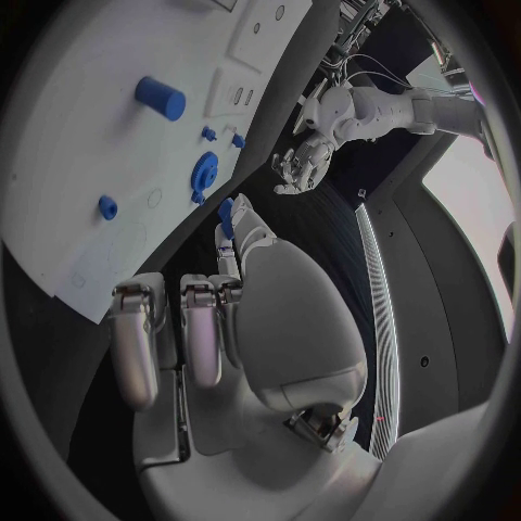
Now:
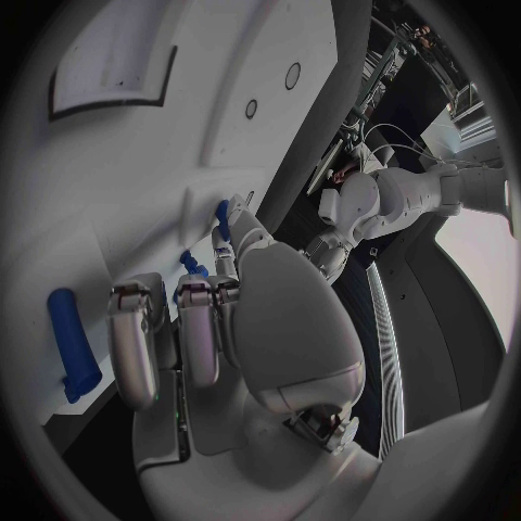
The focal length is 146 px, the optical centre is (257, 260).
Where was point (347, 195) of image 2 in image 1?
[326, 103]
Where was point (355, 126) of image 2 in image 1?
[339, 65]
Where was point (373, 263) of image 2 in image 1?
[362, 204]
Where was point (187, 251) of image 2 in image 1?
[207, 125]
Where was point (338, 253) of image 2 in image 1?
[321, 148]
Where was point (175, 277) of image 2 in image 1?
[195, 149]
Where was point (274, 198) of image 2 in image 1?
[265, 113]
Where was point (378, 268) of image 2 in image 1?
[367, 209]
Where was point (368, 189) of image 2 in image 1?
[343, 96]
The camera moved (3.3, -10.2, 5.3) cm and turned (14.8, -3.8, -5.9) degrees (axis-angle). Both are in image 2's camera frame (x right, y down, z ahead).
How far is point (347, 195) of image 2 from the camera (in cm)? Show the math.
Same point in image 1: (326, 103)
Lens distortion: too large to triangulate
Estimated depth ≈ 23.8 cm
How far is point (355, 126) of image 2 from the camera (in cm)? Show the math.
Same point in image 1: (339, 65)
Lens distortion: too large to triangulate
Estimated depth ≈ 82.3 cm
